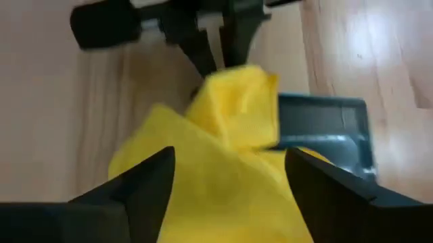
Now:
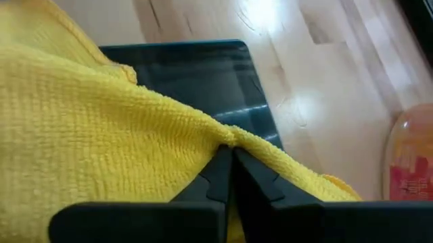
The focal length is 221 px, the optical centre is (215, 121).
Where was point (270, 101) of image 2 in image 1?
[375, 148]
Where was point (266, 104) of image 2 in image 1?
[372, 150]
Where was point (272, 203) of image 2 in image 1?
on the gripper
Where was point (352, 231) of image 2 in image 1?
on the gripper
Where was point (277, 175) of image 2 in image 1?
on the gripper
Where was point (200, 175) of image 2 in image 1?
on the gripper
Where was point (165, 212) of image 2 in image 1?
on the gripper
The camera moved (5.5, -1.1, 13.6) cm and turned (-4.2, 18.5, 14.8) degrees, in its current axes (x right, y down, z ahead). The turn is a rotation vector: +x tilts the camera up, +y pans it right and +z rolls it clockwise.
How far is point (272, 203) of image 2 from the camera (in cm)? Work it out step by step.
In image 1: it moves with the camera, so can't triangulate
Depth by eye ≈ 5.7 cm
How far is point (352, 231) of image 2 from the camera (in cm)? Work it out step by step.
In image 1: it moves with the camera, so can't triangulate
Depth by eye ≈ 3.5 cm
